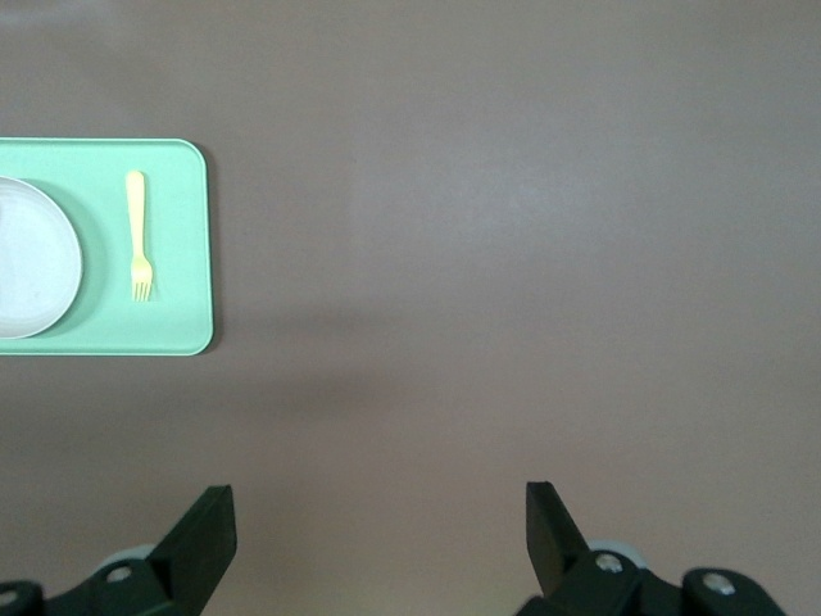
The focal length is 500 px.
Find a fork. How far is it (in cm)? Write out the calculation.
Pixel: (135, 180)
Opposite edges: (135, 170), (143, 300)
Apparent span = sqrt((143 - 135)**2 + (300 - 170)**2) = 130 px
Real span ~ 15.9 cm
Distance from the camera = focal length * real span / apparent span = 500 * 15.9 / 130 = 61.2 cm
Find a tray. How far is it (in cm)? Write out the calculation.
Pixel: (81, 172)
Opposite edges: (106, 139), (106, 354)
Apparent span = 354 - 139 = 215 px
Real span ~ 26.7 cm
Distance from the camera = focal length * real span / apparent span = 500 * 26.7 / 215 = 62.1 cm
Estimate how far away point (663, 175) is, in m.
0.60
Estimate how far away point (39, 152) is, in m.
0.60
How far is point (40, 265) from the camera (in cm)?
61.2
